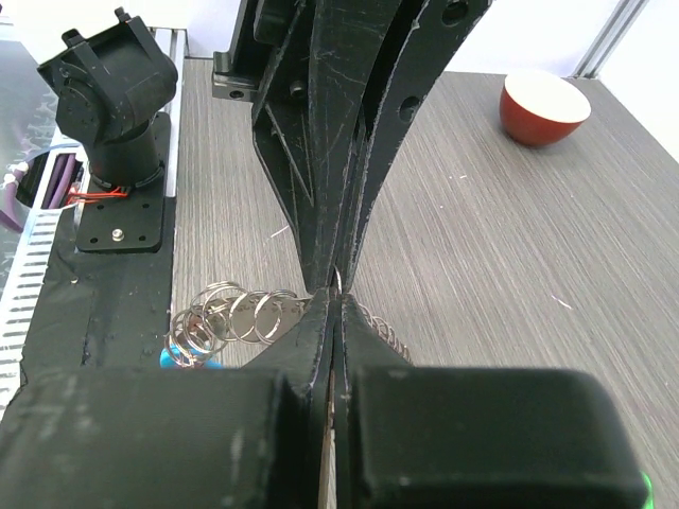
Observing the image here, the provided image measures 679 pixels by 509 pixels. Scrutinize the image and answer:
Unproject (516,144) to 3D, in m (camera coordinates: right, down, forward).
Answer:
(0.241, -0.150, 0.568)

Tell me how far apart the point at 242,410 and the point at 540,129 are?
0.58 metres

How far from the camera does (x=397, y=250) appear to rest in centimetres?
42.3

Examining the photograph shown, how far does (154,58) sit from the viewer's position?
0.33m

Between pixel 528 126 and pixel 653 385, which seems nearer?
pixel 653 385

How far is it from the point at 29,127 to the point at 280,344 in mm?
495

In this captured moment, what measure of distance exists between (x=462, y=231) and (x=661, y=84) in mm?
497

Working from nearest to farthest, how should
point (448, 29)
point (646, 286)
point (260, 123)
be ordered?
point (448, 29) < point (260, 123) < point (646, 286)

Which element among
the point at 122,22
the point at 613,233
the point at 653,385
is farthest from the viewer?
the point at 613,233

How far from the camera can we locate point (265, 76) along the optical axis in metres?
0.16

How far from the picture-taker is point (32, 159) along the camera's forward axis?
418 mm

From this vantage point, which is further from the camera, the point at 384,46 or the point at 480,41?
the point at 480,41

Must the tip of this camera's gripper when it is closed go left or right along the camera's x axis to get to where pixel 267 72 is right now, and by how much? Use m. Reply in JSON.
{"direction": "left", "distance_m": 0.025}

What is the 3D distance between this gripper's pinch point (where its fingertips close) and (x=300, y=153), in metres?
0.06

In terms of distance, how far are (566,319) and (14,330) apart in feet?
1.57

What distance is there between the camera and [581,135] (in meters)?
0.61

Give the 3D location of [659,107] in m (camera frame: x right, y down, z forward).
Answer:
(0.513, -0.236, 0.662)

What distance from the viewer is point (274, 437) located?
37mm

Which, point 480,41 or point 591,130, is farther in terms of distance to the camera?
point 480,41

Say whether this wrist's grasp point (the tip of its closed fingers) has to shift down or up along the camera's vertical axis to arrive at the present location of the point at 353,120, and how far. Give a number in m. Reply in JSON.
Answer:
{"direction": "up", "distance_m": 0.062}

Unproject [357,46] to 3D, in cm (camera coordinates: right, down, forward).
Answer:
(0.5, -6.1, 12.1)

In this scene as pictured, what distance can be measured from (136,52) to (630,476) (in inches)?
15.17

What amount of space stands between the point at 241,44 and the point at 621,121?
2.316 ft

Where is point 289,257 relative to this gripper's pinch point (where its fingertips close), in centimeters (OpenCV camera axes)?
(-4.7, -1.5, 24.8)

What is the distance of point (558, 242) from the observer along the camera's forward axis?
18.39 inches

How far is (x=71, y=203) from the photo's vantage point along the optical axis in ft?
1.29

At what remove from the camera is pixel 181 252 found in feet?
1.25
